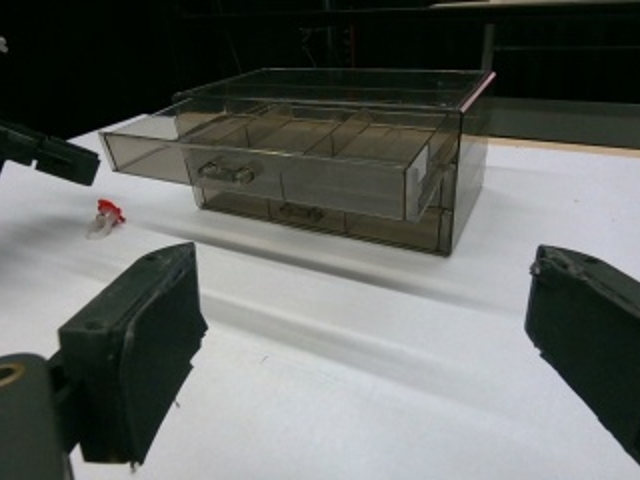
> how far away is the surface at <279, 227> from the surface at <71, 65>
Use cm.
It comes to 98.8 cm.
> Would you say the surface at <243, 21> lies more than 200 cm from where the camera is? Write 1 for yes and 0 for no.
0
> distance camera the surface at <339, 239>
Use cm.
It's 34.2 cm away.
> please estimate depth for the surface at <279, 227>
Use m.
The surface at <279, 227> sits about 0.367 m away.
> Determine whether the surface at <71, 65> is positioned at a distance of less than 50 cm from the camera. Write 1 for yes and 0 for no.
0
